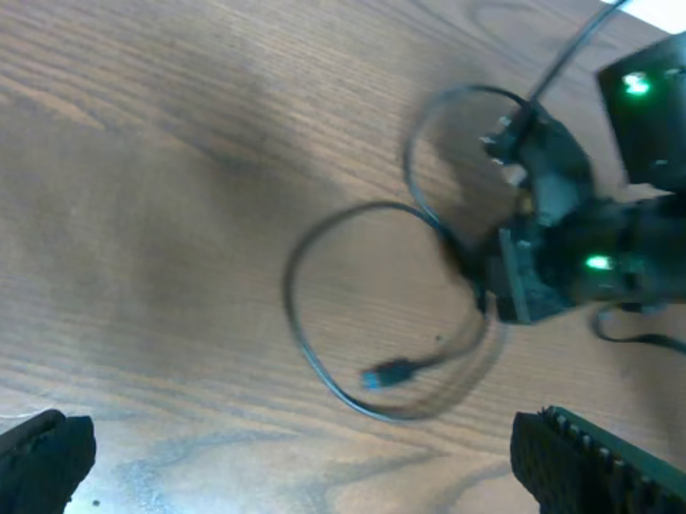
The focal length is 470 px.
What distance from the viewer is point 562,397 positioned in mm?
403

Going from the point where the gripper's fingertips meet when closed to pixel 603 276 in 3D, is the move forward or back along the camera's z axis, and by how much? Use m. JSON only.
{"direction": "forward", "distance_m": 0.164}

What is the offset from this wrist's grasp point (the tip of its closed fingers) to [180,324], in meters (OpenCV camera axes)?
(-0.099, 0.011, 0.203)

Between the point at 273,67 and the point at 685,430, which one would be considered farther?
the point at 685,430

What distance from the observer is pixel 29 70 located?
30.0cm

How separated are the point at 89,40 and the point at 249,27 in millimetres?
125

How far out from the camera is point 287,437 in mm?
307

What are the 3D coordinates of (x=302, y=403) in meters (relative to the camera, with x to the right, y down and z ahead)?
(-0.029, 0.100, 0.316)

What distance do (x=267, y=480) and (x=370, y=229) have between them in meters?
0.197

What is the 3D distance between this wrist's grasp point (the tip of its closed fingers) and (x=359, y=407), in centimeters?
24.9

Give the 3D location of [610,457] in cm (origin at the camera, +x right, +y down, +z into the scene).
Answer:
(4.0, 3.0, 7.3)

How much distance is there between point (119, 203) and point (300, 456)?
0.686 ft

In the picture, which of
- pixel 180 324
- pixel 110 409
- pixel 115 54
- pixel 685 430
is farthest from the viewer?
pixel 685 430

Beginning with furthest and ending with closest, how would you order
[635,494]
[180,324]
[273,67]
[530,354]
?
1. [530,354]
2. [273,67]
3. [180,324]
4. [635,494]

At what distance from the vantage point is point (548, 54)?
51.5cm

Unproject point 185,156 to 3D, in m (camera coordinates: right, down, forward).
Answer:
(-0.115, -0.073, 0.328)

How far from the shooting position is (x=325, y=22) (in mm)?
409

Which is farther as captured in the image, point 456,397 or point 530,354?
point 530,354

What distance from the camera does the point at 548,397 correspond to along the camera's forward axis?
1.305 ft

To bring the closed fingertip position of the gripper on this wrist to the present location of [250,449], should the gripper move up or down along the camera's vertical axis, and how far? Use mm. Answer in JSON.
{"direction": "down", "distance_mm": 91}

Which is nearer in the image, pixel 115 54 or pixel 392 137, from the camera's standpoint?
pixel 115 54

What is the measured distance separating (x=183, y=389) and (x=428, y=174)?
263 millimetres

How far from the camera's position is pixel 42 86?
0.986ft

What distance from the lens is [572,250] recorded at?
0.890ft

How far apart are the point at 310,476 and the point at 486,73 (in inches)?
15.80

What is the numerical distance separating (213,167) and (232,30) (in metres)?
0.124

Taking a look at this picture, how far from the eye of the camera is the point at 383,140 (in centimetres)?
40.0
